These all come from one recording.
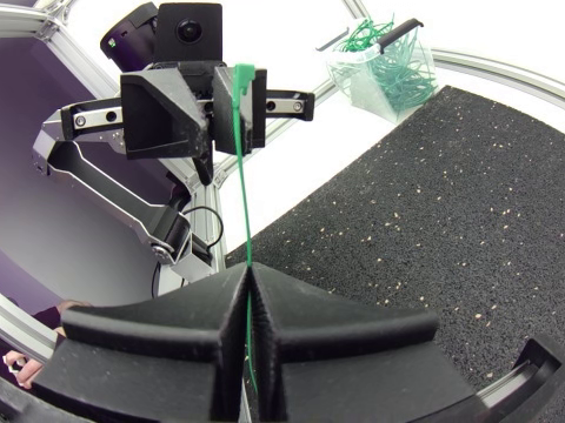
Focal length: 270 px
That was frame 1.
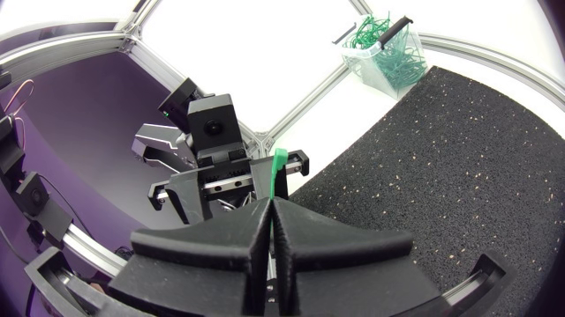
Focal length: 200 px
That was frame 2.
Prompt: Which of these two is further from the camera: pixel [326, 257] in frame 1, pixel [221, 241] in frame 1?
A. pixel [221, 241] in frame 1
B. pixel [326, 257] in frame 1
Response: A

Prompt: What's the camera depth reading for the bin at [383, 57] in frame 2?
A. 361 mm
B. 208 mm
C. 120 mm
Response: A

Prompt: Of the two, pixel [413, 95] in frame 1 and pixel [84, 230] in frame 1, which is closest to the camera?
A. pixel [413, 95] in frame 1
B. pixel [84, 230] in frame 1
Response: A

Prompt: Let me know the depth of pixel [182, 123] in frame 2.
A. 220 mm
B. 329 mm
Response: A

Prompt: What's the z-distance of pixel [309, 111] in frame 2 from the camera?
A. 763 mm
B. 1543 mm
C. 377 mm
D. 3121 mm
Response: A

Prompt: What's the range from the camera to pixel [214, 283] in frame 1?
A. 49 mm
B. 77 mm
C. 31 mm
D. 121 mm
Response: B

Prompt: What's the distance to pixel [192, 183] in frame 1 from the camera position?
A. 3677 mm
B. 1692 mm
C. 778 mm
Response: C

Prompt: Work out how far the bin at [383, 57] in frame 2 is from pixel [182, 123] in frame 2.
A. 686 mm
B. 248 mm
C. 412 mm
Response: C

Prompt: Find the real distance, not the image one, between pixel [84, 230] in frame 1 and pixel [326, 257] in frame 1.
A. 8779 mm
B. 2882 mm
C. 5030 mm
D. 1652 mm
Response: D

